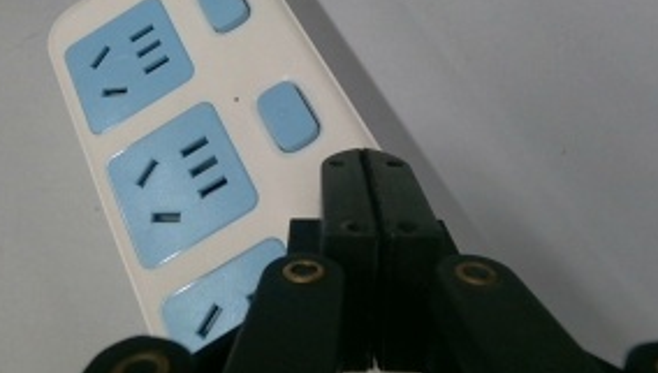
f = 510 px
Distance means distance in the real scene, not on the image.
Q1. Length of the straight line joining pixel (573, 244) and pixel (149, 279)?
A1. roughly 0.11 metres

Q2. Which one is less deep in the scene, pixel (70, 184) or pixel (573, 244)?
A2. Pixel (573, 244) is in front.

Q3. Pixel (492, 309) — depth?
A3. The camera is 0.06 metres from pixel (492, 309).

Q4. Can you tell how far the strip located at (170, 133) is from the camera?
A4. Approximately 0.13 metres.

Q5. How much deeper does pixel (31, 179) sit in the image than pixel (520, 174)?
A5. My estimate is 0.03 metres.

